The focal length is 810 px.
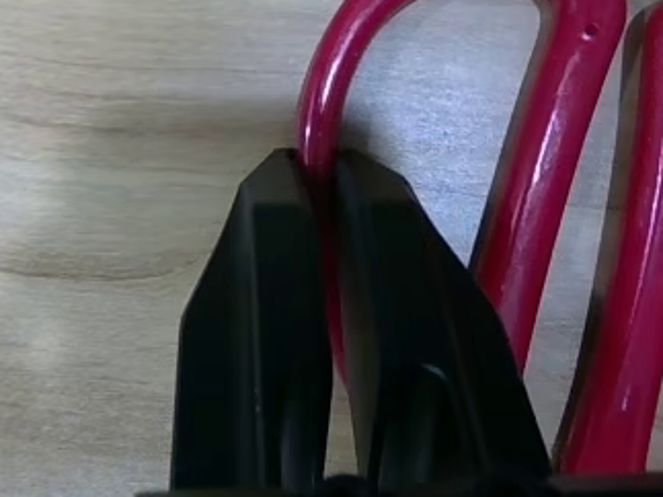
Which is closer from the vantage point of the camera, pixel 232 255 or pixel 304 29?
pixel 232 255

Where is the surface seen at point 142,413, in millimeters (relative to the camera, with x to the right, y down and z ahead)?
(-36, 31, 157)

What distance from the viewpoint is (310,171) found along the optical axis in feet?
0.422

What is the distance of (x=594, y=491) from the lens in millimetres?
68

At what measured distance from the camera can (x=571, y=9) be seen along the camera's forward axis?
121mm

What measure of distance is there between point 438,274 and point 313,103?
0.134 feet

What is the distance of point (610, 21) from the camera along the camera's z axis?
0.398 feet

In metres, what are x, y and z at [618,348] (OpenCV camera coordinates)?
(0.045, 0.015, 0.132)

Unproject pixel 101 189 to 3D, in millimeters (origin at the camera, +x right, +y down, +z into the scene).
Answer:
(-43, -11, 150)

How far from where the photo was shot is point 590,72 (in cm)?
12.3

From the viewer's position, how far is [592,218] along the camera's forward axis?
0.146 meters

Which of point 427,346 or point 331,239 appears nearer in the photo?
point 427,346

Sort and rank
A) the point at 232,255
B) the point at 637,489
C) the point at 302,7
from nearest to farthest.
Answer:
1. the point at 637,489
2. the point at 232,255
3. the point at 302,7

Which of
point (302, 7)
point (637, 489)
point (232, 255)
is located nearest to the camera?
point (637, 489)

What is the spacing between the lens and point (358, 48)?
125 millimetres

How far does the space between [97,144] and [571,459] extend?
9.9 cm

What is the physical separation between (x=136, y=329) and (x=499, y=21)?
8.8cm

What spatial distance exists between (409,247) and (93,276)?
0.242 feet

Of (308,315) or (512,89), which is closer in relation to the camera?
(308,315)

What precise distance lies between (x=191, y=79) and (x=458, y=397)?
86mm

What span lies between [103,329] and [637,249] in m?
0.095

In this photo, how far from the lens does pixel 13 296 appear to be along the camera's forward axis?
15.3 centimetres

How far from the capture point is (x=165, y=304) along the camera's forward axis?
15.3 centimetres
